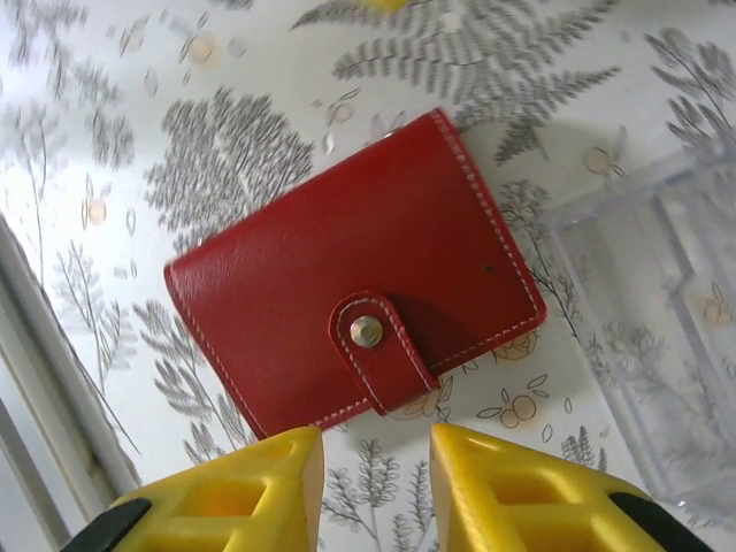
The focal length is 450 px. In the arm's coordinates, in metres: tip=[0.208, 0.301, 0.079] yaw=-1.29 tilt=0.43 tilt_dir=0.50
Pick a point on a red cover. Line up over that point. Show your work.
Red cover: pixel (395, 236)
Spot straight below the gripper: (389, 387)
Error right in the picture ≈ 0.003 m
Error up in the picture ≈ 0.046 m
Picture right, in the arm's axes = (cos(yaw), sin(yaw)) = (cos(-1.29), sin(-1.29)) = (0.277, -0.961)
Picture up, in the arm's axes = (-sin(yaw), cos(yaw)) = (0.961, 0.277)
Move = error right × picture right + error up × picture up = 0.003 × (0.277, -0.961) + 0.046 × (0.961, 0.277) = (0.045, 0.010) m
Target = tip + move = (0.208, 0.301) + (0.045, 0.010) = (0.253, 0.311) m
Length of the move = √(0.045² + 0.010²) = 0.046 m
Lined up before the move (within 0.02 m)? 0.046 ≥ 0.02, so no
